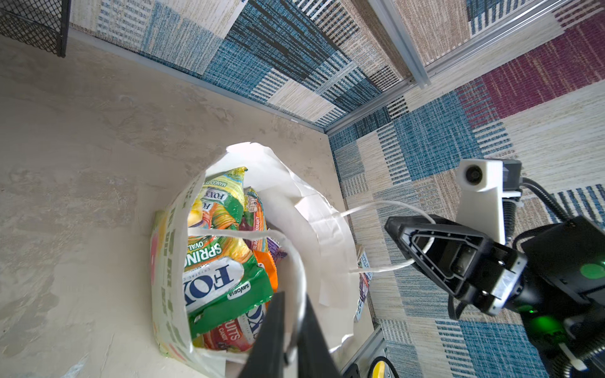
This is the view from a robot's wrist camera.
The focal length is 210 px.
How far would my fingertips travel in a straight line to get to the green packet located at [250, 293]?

Approx. 16.6 centimetres

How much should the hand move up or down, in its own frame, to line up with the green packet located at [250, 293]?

Down by 12.5 centimetres

